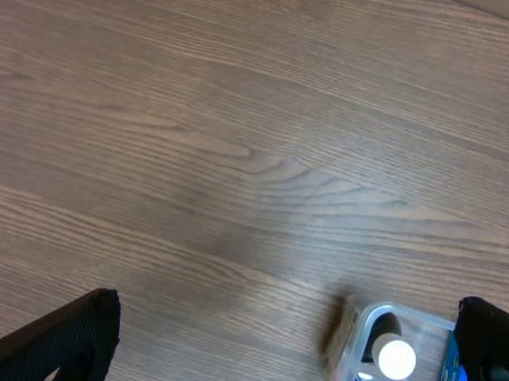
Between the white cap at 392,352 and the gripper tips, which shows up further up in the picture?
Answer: the gripper tips
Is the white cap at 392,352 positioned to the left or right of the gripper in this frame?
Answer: right
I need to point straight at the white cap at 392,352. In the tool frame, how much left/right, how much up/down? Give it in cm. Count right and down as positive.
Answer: 8.2, 16.9
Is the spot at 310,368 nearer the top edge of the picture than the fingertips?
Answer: no
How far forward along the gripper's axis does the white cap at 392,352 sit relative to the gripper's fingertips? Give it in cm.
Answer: 12.1
